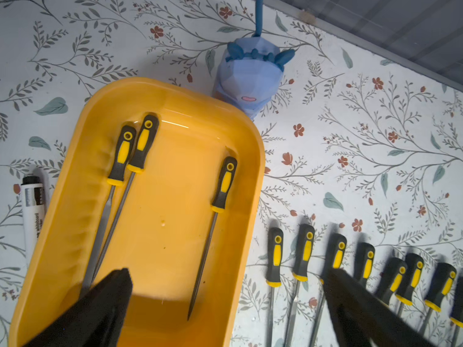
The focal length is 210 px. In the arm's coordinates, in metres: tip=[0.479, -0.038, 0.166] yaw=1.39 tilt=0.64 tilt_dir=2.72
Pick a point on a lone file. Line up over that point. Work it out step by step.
Lone file: pixel (225, 183)
Where the gripper would land: (202, 229)
Gap right in the image ≈ 0.025 m
Gap up in the image ≈ 0.049 m
Image right, in the arm's axes = (cos(yaw), sin(yaw)) = (cos(1.39), sin(1.39)) = (0.180, 0.984)
Image up, in the arm's axes = (-sin(yaw), cos(yaw)) = (-0.984, 0.180)
Move = gap right × image right + gap up × image up = 0.025 × (0.180, 0.984) + 0.049 × (-0.984, 0.180) = (-0.044, 0.033) m
Target = tip + move = (0.479, -0.038) + (-0.044, 0.033) = (0.435, -0.005) m
Distance to move = √((-0.044)² + 0.033²) = 0.055 m
Lined up before moving (within 0.02 m)? 0.055 ≥ 0.02, so no
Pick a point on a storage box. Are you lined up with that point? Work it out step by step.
Storage box: pixel (165, 88)
Where the gripper would land: (202, 229)
Gap right in the image ≈ -0.038 m
Gap up in the image ≈ 0.125 m
Image right, in the arm's axes = (cos(yaw), sin(yaw)) = (cos(1.39), sin(1.39)) = (0.180, 0.984)
Image up, in the arm's axes = (-sin(yaw), cos(yaw)) = (-0.984, 0.180)
Move = gap right × image right + gap up × image up = -0.038 × (0.180, 0.984) + 0.125 × (-0.984, 0.180) = (-0.130, -0.015) m
Target = tip + move = (0.479, -0.038) + (-0.130, -0.015) = (0.349, -0.053) m
Distance to move = √((-0.130)² + (-0.015)²) = 0.131 m
Lined up (within 0.02 m)? 0.131 ≥ 0.02, so no
